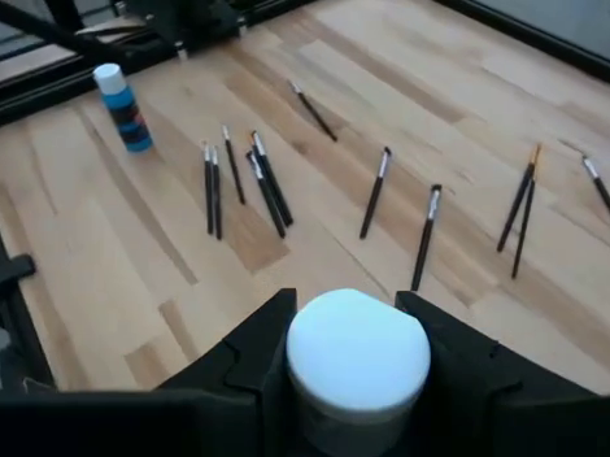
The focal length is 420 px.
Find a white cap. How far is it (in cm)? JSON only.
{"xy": [356, 343], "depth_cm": 7.8}
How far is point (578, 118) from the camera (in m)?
0.518
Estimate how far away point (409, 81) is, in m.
0.579
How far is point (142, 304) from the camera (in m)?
0.388
